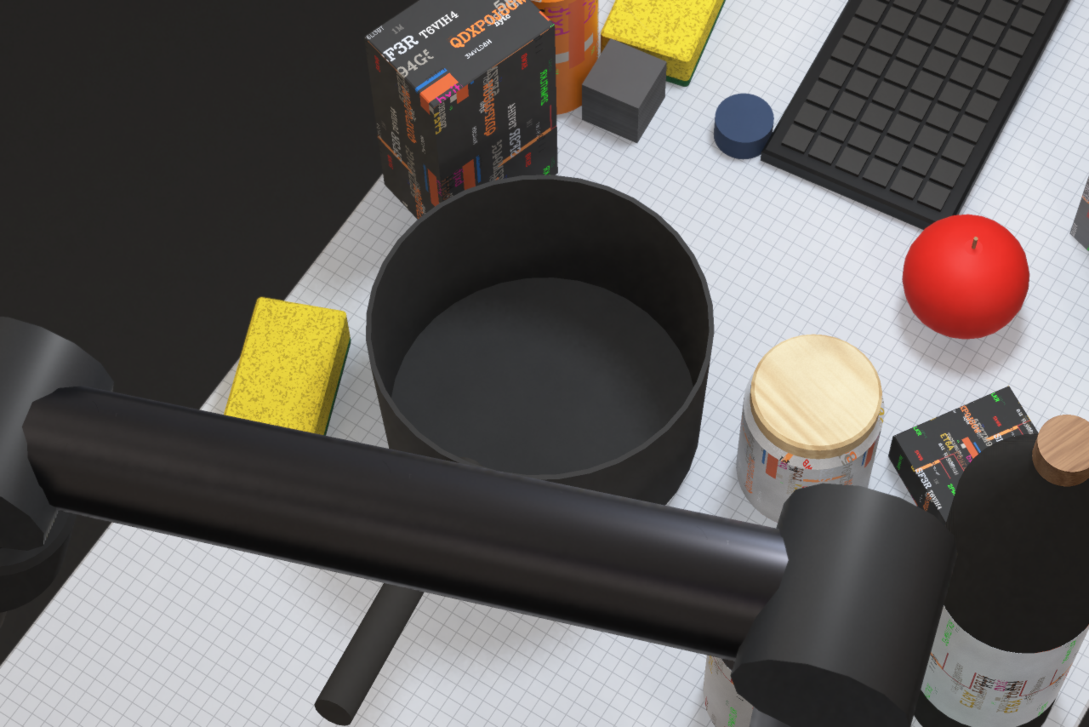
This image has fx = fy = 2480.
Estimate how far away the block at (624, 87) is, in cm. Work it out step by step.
True span: about 5.5 cm
Endpoints: (606, 129), (640, 51)
Span in pixels = sqrt((640 - 606)^2 + (129 - 51)^2) = 85 px
Distance = focal length * true span / span in pixels = 2480 * 5.5 / 85 = 160.5 cm
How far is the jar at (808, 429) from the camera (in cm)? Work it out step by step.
True span: about 7.9 cm
Endpoints: (741, 421), (879, 438)
Span in pixels = sqrt((879 - 741)^2 + (438 - 421)^2) = 139 px
Distance = focal length * true span / span in pixels = 2480 * 7.9 / 139 = 140.9 cm
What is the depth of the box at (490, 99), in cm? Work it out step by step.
True span: about 11.1 cm
Endpoints: (375, 115), (556, 90)
Span in pixels = sqrt((556 - 375)^2 + (115 - 90)^2) = 183 px
Distance = focal length * true span / span in pixels = 2480 * 11.1 / 183 = 150.4 cm
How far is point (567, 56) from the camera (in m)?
1.563
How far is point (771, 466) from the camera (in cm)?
142.2
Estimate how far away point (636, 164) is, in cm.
160.6
